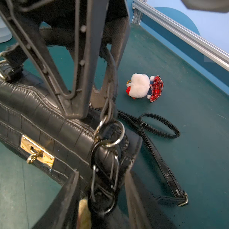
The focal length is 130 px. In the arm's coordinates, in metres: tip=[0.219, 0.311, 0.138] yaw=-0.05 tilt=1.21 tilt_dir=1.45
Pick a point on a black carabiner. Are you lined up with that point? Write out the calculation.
Black carabiner: at (104, 184)
Spot straight below the gripper: (84, 209)
Gap right in the picture ≈ 0.007 m
Gap up in the picture ≈ 0.003 m
Picture right, in the arm's axes = (cos(yaw), sin(yaw)) = (cos(-0.05), sin(-0.05)) = (0.999, -0.050)
Picture up, in the arm's axes = (-sin(yaw), cos(yaw)) = (0.050, 0.999)
Move = gap right * picture right + gap up * picture up = 0.007 * (0.999, -0.050) + 0.003 * (0.050, 0.999) = (0.007, 0.003) m
Goal = tip + move = (0.219, 0.311) + (0.007, 0.003) = (0.226, 0.314) m
Length of the move = sqrt(0.007^2 + 0.003^2) = 0.008 m
Lined up (within 0.02 m)? 0.008 < 0.02, so yes
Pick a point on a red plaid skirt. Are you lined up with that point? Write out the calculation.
Red plaid skirt: at (156, 89)
Spot straight below the gripper: (84, 209)
Gap right in the picture ≈ 0.158 m
Gap up in the picture ≈ 0.229 m
Picture right, in the arm's axes = (cos(yaw), sin(yaw)) = (cos(-0.05), sin(-0.05)) = (0.999, -0.050)
Picture up, in the arm's axes = (-sin(yaw), cos(yaw)) = (0.050, 0.999)
Move = gap right * picture right + gap up * picture up = 0.158 * (0.999, -0.050) + 0.229 * (0.050, 0.999) = (0.169, 0.221) m
Goal = tip + move = (0.219, 0.311) + (0.169, 0.221) = (0.388, 0.532) m
Length of the move = sqrt(0.169^2 + 0.221^2) = 0.278 m
Lined up (within 0.02 m)? 0.278 >= 0.02, so no
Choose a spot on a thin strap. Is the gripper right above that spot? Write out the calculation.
Thin strap: at (155, 154)
Spot straight below the gripper: (84, 209)
Gap right in the picture ≈ 0.130 m
Gap up in the picture ≈ 0.084 m
Picture right, in the arm's axes = (cos(yaw), sin(yaw)) = (cos(-0.05), sin(-0.05)) = (0.999, -0.050)
Picture up, in the arm's axes = (-sin(yaw), cos(yaw)) = (0.050, 0.999)
Move = gap right * picture right + gap up * picture up = 0.130 * (0.999, -0.050) + 0.084 * (0.050, 0.999) = (0.134, 0.077) m
Goal = tip + move = (0.219, 0.311) + (0.134, 0.077) = (0.353, 0.388) m
Length of the move = sqrt(0.134^2 + 0.077^2) = 0.155 m
Lined up (within 0.02 m)? 0.155 >= 0.02, so no
